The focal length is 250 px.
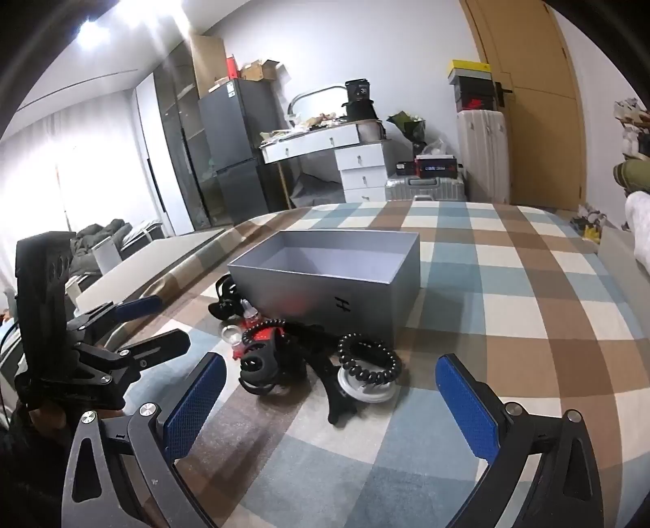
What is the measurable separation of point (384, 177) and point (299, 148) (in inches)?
26.02

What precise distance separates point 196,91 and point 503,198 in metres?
2.759

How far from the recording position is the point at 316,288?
20.3 centimetres

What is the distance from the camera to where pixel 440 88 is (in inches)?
51.96

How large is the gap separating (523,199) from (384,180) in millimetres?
1198

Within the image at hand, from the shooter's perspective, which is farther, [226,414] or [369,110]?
[369,110]

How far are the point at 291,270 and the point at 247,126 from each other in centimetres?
193.5

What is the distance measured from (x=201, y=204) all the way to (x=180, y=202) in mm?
373

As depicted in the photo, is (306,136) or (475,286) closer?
(475,286)

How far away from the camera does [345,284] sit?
0.185 metres

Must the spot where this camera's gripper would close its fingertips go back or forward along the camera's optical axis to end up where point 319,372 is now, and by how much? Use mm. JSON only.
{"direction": "forward", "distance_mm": 56}

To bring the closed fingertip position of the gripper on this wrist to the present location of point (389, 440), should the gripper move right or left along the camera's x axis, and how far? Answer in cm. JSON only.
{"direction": "right", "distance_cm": 3.5}

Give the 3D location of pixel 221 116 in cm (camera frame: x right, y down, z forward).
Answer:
(-93.7, -140.1, 162.7)

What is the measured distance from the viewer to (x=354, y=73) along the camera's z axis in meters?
1.497

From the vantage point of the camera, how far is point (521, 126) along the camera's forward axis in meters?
1.211

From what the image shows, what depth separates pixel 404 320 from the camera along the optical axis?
0.698 feet

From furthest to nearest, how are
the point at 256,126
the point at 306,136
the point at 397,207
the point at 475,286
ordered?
1. the point at 256,126
2. the point at 306,136
3. the point at 397,207
4. the point at 475,286

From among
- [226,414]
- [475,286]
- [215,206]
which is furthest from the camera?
[215,206]

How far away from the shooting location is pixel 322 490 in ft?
0.360

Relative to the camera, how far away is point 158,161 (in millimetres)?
2207

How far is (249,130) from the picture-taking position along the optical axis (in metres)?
1.691

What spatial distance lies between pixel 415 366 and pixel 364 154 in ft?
5.307

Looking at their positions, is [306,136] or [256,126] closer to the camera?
[306,136]

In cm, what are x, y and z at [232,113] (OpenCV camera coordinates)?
(-81.9, -138.4, 158.5)

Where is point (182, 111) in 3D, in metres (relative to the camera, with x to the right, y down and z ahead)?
(-1.543, -1.757, 1.778)

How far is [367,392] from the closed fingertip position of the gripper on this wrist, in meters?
0.049

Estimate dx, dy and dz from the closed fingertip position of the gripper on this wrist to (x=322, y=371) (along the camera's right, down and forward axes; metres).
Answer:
(-0.008, 0.032, 0.055)
